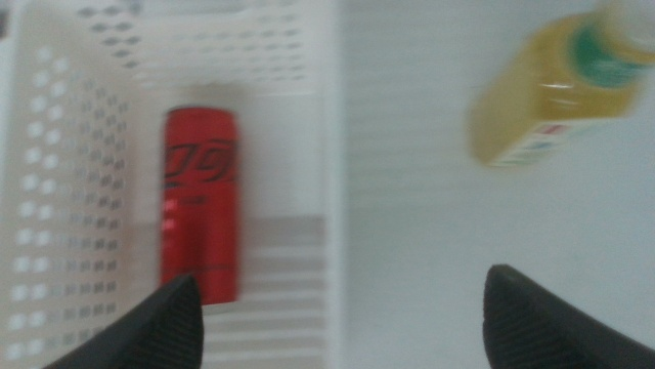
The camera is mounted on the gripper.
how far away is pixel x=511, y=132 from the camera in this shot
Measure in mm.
317 mm
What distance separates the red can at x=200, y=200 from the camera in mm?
299 mm
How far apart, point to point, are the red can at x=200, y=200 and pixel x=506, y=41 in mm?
282 mm
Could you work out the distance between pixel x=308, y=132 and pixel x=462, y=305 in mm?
179 mm
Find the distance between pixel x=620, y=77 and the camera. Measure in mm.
226 mm
